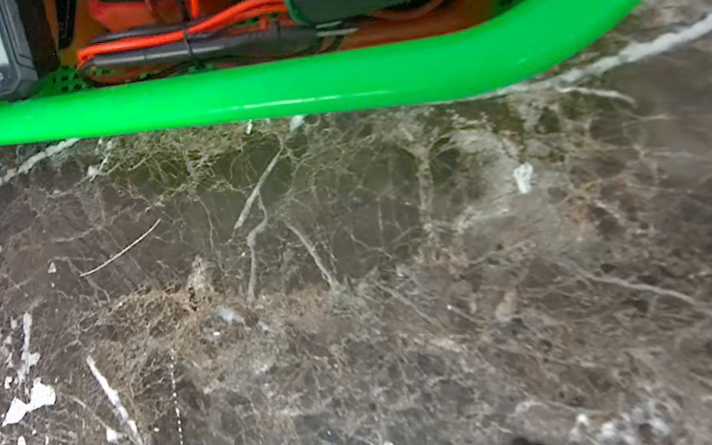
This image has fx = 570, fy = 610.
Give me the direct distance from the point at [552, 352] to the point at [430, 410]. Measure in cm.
Around 5.2 centimeters

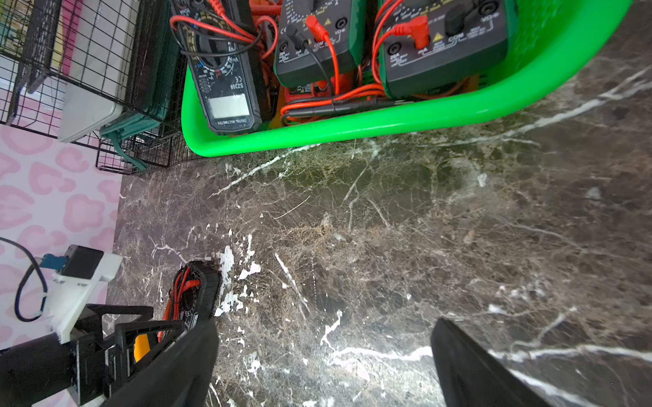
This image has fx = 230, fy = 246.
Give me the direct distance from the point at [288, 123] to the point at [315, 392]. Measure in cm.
Around 27.6 centimeters

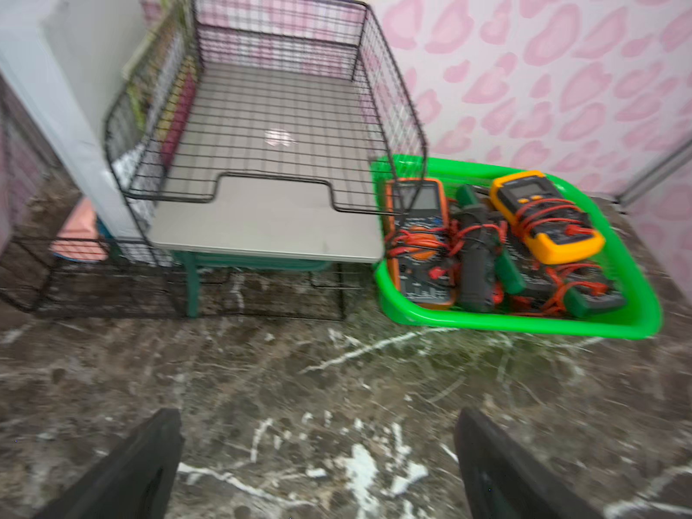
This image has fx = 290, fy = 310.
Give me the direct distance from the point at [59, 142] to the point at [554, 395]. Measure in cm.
Around 62.6 centimeters

